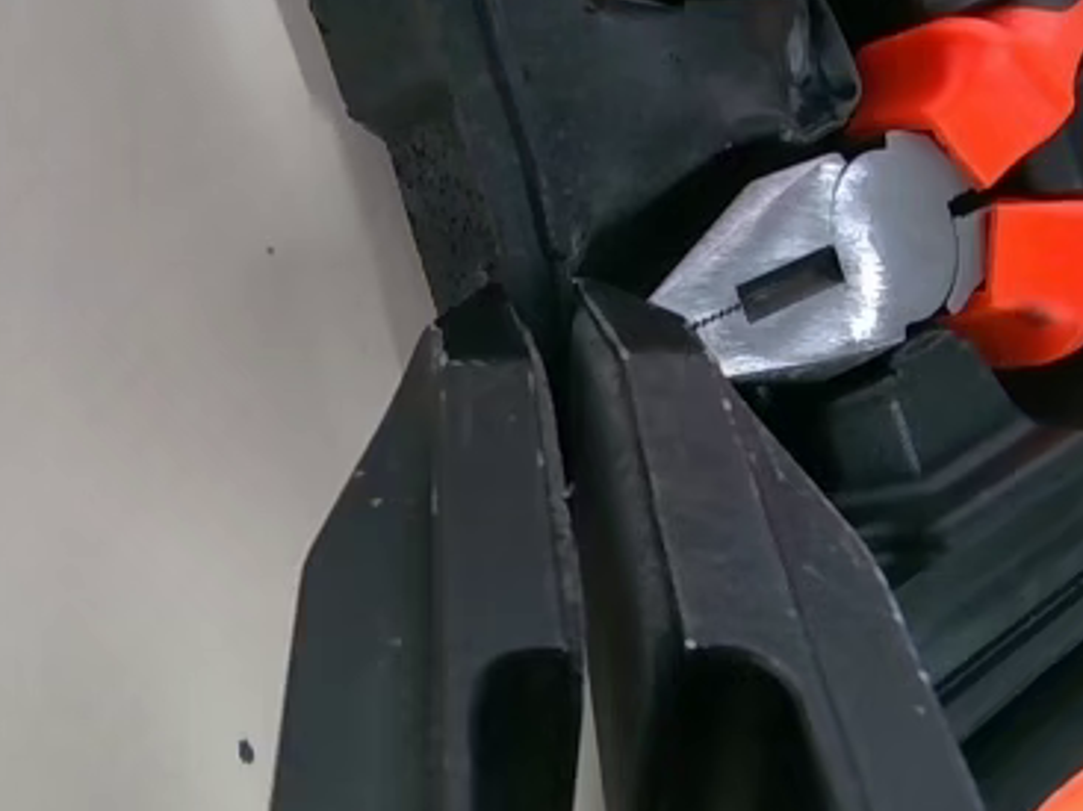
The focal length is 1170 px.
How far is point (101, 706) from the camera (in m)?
0.102
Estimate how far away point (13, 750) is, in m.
0.098
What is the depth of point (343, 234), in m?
0.119
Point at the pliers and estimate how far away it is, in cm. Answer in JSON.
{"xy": [839, 252], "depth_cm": 12.0}
